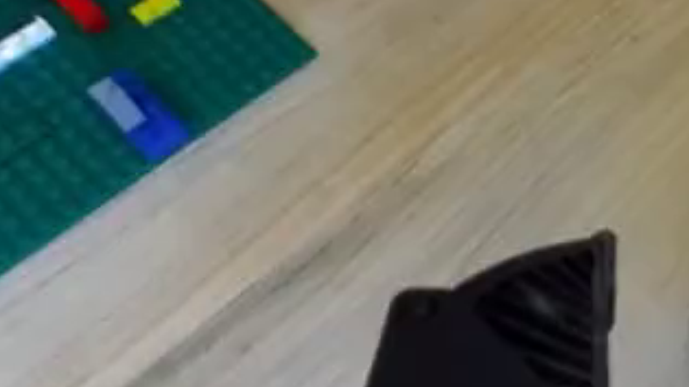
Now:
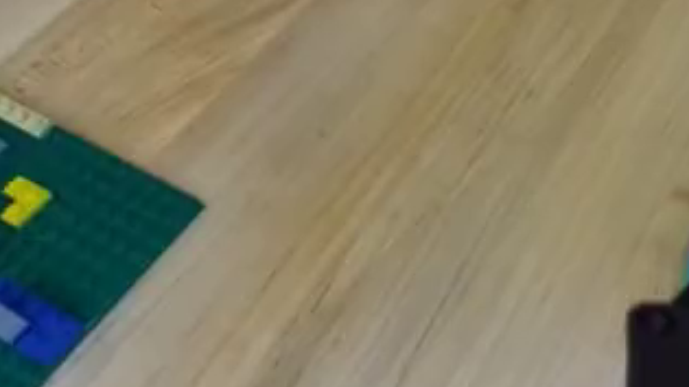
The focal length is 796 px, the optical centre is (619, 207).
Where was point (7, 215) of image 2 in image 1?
[137, 10]
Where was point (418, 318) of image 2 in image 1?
[490, 215]
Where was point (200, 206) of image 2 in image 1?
[313, 54]
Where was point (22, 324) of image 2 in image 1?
[141, 119]
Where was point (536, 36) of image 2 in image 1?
out of view
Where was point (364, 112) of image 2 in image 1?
[480, 10]
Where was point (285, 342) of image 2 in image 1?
[367, 202]
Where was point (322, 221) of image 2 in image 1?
[422, 102]
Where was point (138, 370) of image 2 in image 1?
[231, 189]
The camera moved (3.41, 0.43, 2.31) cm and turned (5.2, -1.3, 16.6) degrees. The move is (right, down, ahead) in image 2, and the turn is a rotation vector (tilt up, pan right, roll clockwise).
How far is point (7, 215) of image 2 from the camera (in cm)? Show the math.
In image 1: (137, 10)
Lens distortion: small
With the camera's turn undone = (137, 10) rotated by (-5.2, 1.3, -16.6) degrees = (141, 225)
Parallax in x = 141 - 7 = 134 px
Pixels from centre = 141 - 619 = -478 px
Depth = (focal length × move right - pixels from centre × move ahead) / parallax = (796 × 3.41 - (-478) × 2.31) / 134 = (2714.36 - (-1104.18)) / 134 = 3818.54 / 134 = 28.5 cm
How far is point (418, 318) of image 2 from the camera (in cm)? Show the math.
In image 1: (490, 215)
Lens distortion: small
With the camera's turn undone = (490, 215) rotated by (-5.2, 1.3, -16.6) degrees = (525, 321)
Parallax in x = 525 - 418 = 107 px
Pixels from centre = 525 - 619 = -94 px
Depth = (focal length × move right - pixels from centre × move ahead) / parallax = (796 × 3.41 - (-94) × 2.31) / 107 = (2714.36 - (-217.14)) / 107 = 2931.5 / 107 = 27.4 cm
